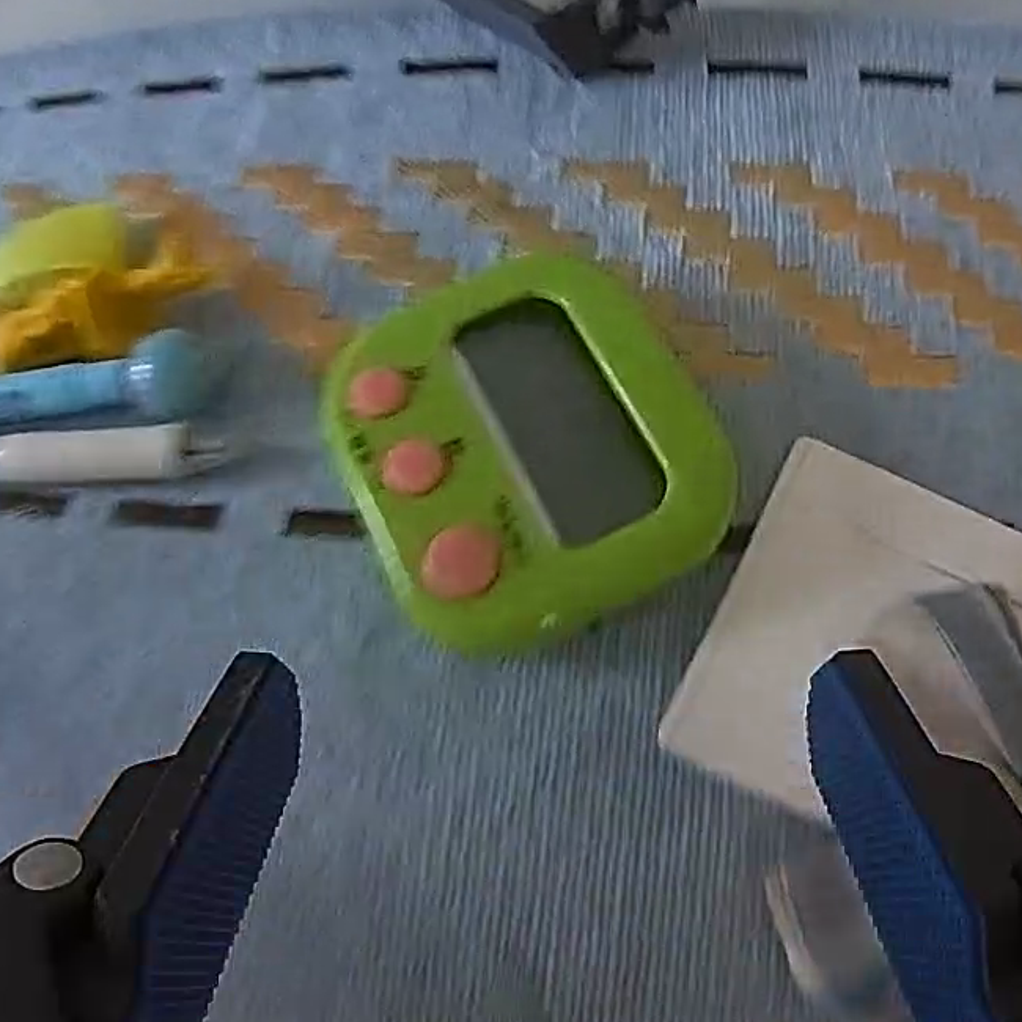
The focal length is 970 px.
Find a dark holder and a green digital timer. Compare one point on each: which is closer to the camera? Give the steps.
Dark holder: at (610, 11), depth ≈ 22.4 cm
Green digital timer: at (532, 458), depth ≈ 17.2 cm
Comparison: 17.2 < 22.4
Closer: green digital timer
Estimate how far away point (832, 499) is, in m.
0.184
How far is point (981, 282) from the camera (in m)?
0.204
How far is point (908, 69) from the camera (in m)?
0.235
